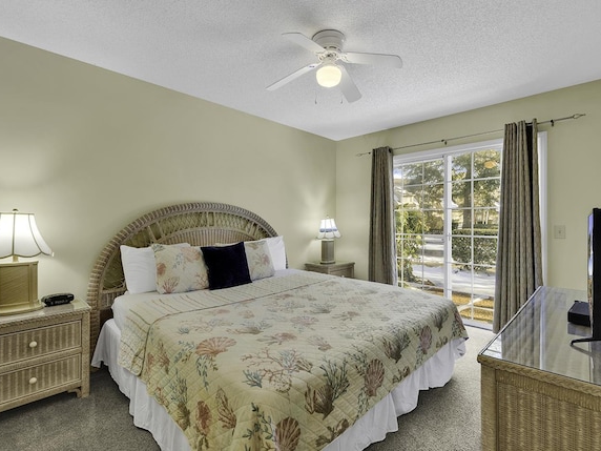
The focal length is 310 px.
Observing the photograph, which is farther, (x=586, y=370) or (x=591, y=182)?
(x=591, y=182)

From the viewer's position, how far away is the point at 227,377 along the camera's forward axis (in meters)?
1.30

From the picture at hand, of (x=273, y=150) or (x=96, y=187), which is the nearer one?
(x=96, y=187)

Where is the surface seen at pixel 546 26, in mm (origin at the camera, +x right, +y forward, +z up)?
(1664, 2076, 1341)

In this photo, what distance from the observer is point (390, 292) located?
8.42ft

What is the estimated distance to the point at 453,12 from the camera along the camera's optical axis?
1.95m

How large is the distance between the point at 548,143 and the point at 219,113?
3.53m

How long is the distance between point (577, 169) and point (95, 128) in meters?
4.51

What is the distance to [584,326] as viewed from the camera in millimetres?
1280

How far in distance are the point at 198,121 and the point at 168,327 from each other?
2.36 m

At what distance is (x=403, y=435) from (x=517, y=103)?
11.2ft

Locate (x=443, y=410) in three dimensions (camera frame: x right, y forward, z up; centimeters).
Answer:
(96, 207, -124)

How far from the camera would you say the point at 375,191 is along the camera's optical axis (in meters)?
4.41

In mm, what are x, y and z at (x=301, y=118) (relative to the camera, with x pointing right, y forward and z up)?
(9, 3963, 1363)

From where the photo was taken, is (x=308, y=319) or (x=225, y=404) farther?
(x=308, y=319)

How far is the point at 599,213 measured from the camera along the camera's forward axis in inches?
41.6

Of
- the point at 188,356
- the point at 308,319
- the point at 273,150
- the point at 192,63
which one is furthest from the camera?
the point at 273,150

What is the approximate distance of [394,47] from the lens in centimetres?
236

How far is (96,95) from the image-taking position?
2.75 meters

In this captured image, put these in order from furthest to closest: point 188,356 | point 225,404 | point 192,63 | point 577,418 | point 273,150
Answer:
point 273,150, point 192,63, point 188,356, point 225,404, point 577,418

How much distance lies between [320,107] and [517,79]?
1913 millimetres

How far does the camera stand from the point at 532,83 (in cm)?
294

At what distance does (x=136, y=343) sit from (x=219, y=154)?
2.24 metres
